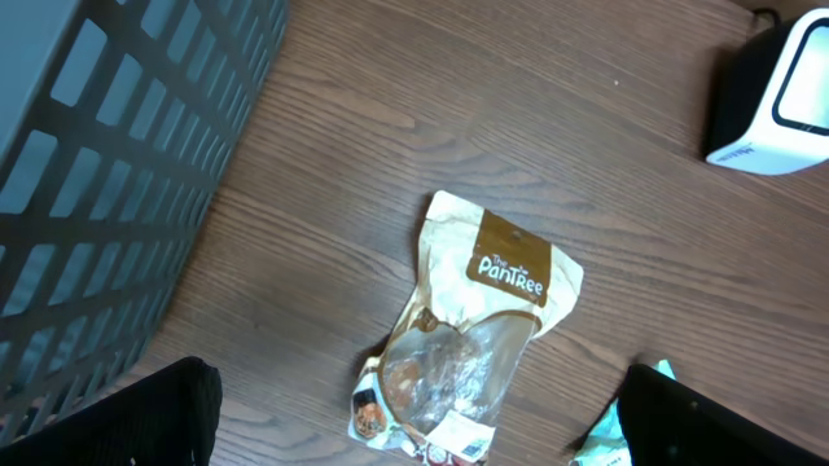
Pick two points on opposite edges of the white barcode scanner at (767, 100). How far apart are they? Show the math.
Real size ≈ 13.0 cm
Opposite edges: (767, 30), (767, 174)
Size in the image = 174 - 30 = 144 px
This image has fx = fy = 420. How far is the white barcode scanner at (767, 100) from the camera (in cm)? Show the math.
Depth = focal length * real size / size in the image = 420 * 13.0 / 144 = 37.9 cm
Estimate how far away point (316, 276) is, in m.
0.363
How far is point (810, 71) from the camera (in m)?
0.343
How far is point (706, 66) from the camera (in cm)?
41.9
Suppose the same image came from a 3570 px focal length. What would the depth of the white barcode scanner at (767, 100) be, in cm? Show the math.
Depth = focal length * real size / size in the image = 3570 * 13.0 / 144 = 322.3 cm
